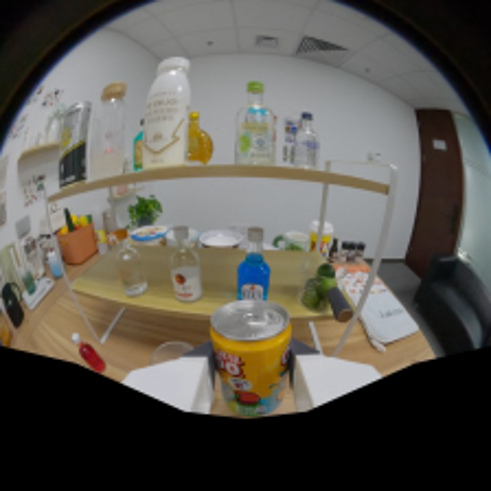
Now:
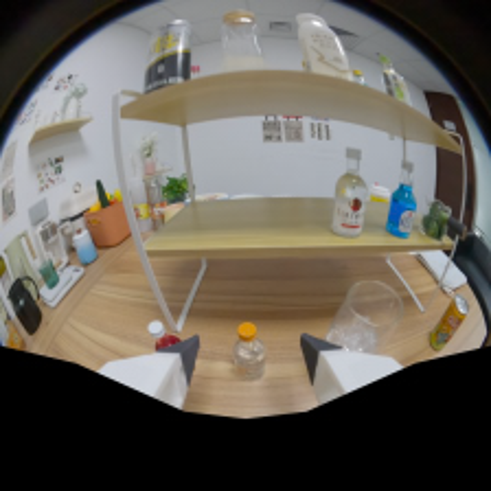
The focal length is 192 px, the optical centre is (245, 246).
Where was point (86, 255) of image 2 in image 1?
[56, 271]
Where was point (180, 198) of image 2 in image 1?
[146, 218]
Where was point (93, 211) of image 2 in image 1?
[63, 233]
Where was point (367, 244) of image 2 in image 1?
[195, 312]
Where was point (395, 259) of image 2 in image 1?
hidden
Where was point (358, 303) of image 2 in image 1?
hidden
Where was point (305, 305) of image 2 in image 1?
[193, 342]
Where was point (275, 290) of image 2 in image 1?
[175, 324]
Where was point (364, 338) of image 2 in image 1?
hidden
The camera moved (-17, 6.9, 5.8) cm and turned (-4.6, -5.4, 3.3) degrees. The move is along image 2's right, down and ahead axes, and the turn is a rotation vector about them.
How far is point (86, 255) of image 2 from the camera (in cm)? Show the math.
Match in image 1: (56, 271)
Lens distortion: too large to triangulate
Depth ≈ 47.0 cm
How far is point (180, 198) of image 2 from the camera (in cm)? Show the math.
Match in image 1: (146, 218)
Lens distortion: too large to triangulate
Depth ≈ 132.7 cm
